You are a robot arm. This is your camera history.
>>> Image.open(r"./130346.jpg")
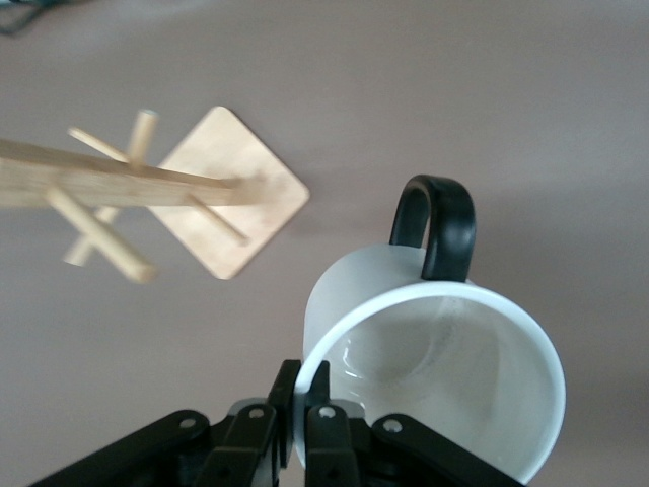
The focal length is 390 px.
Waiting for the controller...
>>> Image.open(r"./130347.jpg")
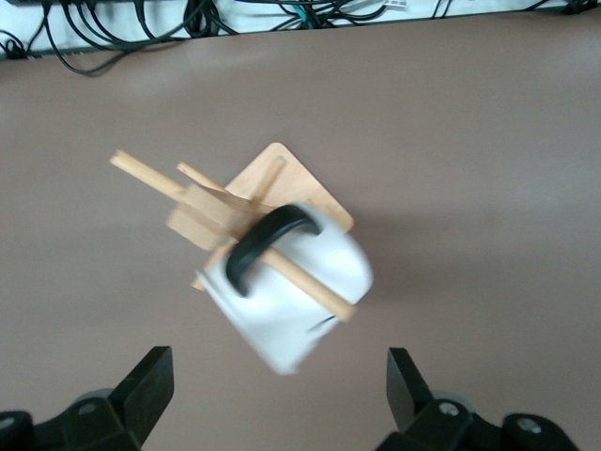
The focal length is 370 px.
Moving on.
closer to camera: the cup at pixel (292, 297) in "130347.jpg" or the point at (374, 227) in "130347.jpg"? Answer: cup at pixel (292, 297) in "130347.jpg"
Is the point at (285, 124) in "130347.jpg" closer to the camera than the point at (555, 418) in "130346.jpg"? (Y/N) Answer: N
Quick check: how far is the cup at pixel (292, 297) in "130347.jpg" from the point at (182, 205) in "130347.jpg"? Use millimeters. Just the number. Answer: 90
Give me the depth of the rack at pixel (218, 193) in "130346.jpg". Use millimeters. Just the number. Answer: 447
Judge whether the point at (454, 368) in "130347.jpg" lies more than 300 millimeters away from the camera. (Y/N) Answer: Y
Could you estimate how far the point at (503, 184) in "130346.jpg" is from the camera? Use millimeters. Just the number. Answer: 476
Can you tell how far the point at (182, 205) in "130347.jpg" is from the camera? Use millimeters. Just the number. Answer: 178
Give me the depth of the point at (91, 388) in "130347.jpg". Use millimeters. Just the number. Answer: 535
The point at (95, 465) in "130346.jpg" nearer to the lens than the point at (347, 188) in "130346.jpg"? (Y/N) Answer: Y
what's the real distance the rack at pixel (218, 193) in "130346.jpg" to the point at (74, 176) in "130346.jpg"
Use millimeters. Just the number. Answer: 238
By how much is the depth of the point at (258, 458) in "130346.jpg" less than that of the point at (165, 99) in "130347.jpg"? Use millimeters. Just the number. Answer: 430
